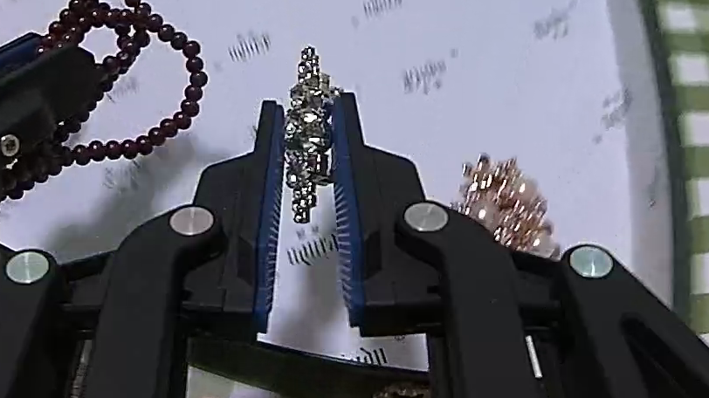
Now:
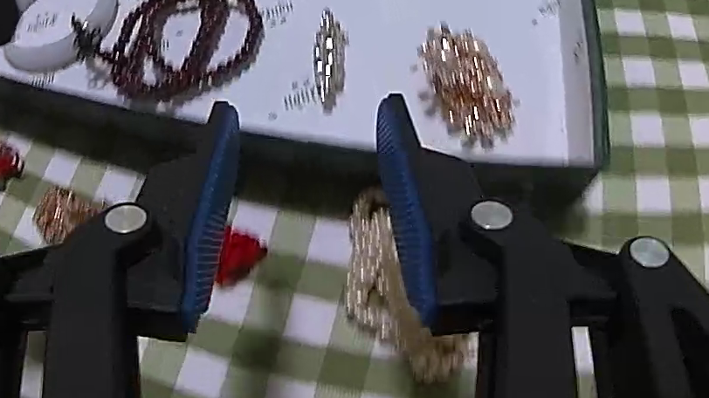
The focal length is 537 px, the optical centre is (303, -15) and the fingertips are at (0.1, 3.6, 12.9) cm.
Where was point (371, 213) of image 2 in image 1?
out of view
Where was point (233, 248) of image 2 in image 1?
out of view
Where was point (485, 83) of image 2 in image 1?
[531, 241]
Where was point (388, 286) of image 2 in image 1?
out of view
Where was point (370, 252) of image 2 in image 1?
out of view
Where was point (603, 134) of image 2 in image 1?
[684, 290]
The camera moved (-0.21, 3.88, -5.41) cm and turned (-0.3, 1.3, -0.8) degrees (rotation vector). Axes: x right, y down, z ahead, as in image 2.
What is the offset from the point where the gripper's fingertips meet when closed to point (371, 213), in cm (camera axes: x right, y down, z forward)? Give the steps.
Match in image 1: out of view, so can't triangulate
Depth by eye: about 16.4 cm
Right of the camera: about 2.2 cm
Down from the camera: about 7.5 cm
Offset = (right, down, depth) - fingertips = (2.2, 7.5, 16.4) - (0.1, 3.6, 12.9) = (2.1, 3.9, 3.5) cm
Between the fingers? no
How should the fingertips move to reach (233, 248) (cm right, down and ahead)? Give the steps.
Match in image 1: out of view, so can't triangulate
Depth by eye: about 16.1 cm
Right of the camera: about -2.3 cm
Down from the camera: about 8.7 cm
Offset = (right, down, depth) - fingertips = (-2.3, 8.7, 16.1) - (0.1, 3.6, 12.9) = (-2.4, 5.1, 3.2) cm
Between the fingers? no
